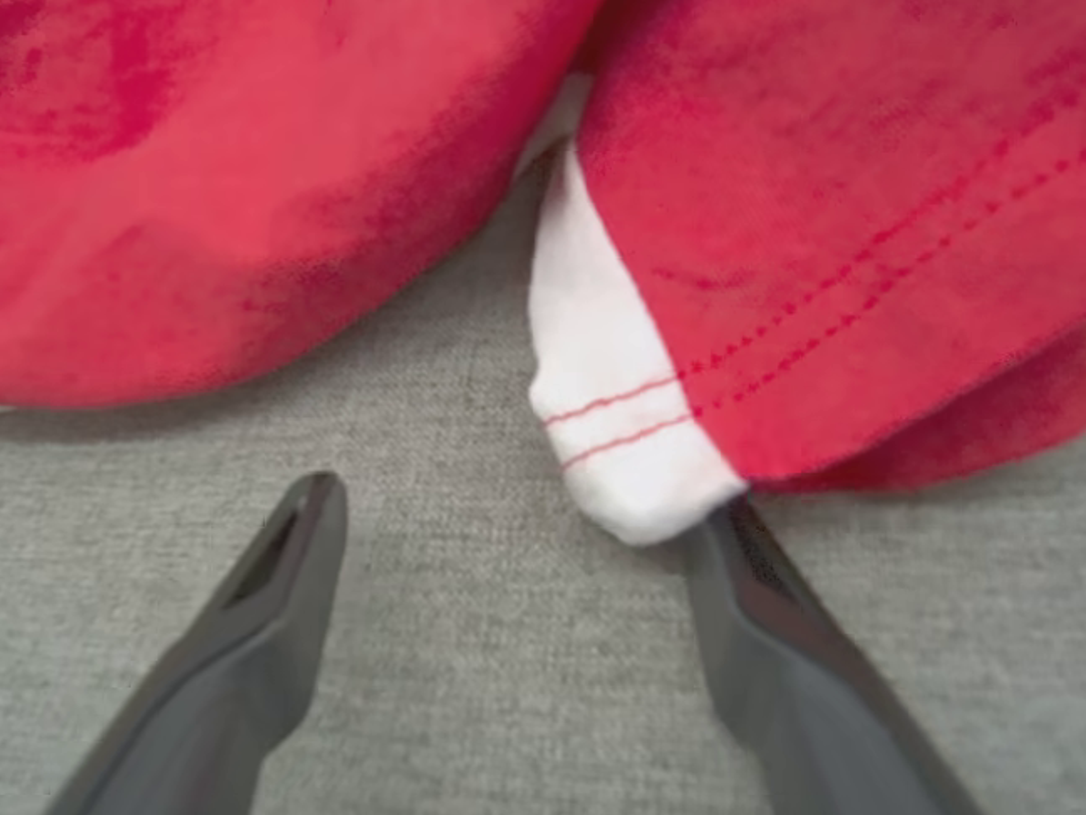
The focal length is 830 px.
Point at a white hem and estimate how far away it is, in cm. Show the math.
Pixel: (622, 418)
Edge pixels: (530, 386), (654, 323)
Size in pixels = √((654 − 530)² + (386 − 323)²) = 139 px
True size ≈ 1.6 cm
Depth = focal length × true size / size in pixels = 830 × 1.6 / 139 = 9.6 cm
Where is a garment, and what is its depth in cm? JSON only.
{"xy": [347, 131], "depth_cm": 11.2}
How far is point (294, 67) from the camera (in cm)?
15.8
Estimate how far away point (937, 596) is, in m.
0.089
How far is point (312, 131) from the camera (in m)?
0.121
